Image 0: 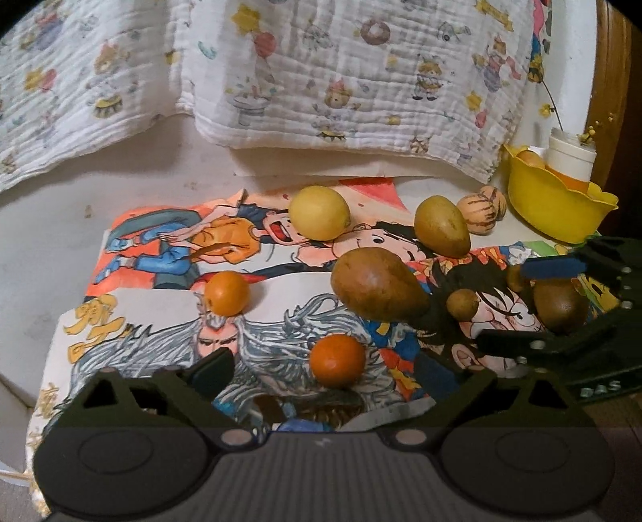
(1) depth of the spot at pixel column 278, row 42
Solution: approx. 0.209 m
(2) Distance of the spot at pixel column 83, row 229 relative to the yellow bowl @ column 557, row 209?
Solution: approx. 0.649 m
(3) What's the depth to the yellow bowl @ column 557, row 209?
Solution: approx. 0.312 m
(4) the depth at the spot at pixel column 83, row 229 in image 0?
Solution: approx. 0.296 m
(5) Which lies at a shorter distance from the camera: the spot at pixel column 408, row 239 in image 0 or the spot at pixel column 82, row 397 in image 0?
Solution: the spot at pixel column 82, row 397 in image 0
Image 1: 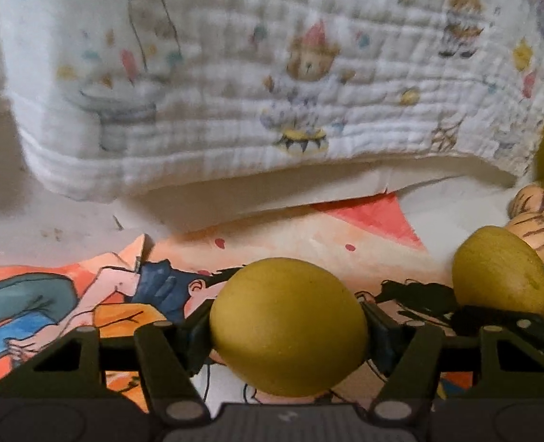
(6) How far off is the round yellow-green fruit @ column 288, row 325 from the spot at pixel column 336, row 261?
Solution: approx. 0.143 m
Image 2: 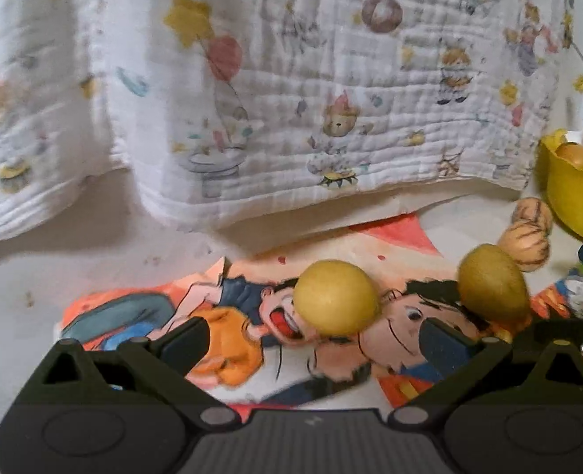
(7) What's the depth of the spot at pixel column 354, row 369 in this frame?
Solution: approx. 0.214 m
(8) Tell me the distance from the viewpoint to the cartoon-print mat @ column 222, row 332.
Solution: approx. 0.244 m
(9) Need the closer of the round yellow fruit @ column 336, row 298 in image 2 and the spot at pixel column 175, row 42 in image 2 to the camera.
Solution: the spot at pixel column 175, row 42 in image 2
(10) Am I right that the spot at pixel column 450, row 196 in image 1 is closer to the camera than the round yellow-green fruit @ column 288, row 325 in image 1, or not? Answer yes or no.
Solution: no
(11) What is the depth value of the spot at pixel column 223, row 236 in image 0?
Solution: approx. 0.294 m
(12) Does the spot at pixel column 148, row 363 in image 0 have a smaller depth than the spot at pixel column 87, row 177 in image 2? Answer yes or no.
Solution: yes
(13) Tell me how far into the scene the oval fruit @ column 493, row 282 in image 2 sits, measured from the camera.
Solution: approx. 0.212 m
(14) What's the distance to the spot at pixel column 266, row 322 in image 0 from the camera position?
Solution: approx. 0.216 m
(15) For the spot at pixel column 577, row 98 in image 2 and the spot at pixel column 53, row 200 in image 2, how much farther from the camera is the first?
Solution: approx. 0.136 m
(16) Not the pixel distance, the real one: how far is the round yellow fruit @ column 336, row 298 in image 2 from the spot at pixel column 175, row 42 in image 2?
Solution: approx. 0.185 m
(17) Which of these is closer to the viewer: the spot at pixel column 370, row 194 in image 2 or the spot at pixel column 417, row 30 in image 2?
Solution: the spot at pixel column 417, row 30 in image 2
